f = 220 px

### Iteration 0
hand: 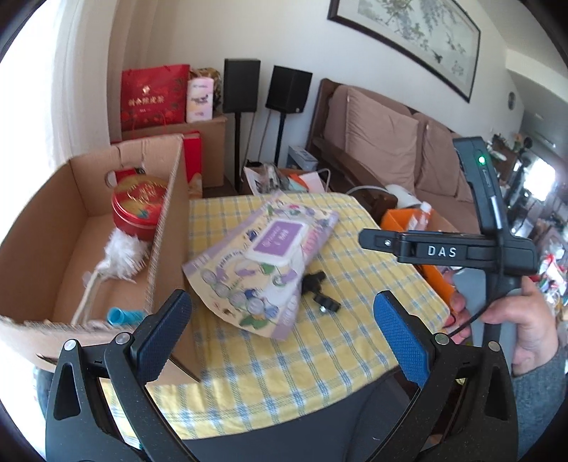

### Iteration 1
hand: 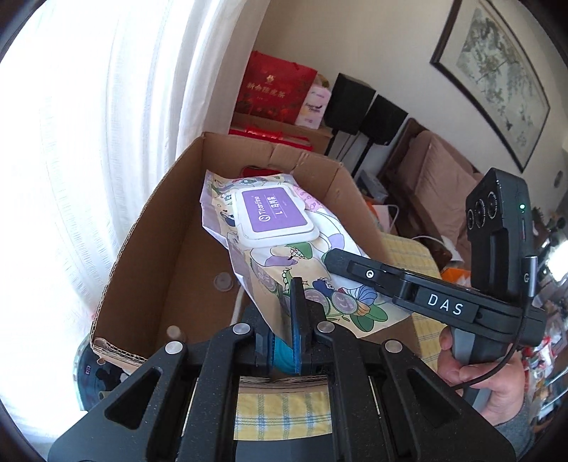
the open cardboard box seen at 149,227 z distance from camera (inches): 7.0
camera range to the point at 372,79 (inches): 33.1
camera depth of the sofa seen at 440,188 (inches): 36.2
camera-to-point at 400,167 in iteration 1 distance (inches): 42.7
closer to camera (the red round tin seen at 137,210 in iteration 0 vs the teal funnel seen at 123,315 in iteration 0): teal funnel
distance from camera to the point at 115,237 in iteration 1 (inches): 11.7
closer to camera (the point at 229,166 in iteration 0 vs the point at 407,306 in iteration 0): point at 407,306 in iteration 0
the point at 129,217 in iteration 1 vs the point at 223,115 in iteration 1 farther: point at 223,115 in iteration 1
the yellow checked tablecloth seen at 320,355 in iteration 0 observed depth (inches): 8.7
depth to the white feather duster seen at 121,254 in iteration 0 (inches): 8.9
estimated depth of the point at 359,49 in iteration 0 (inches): 35.0
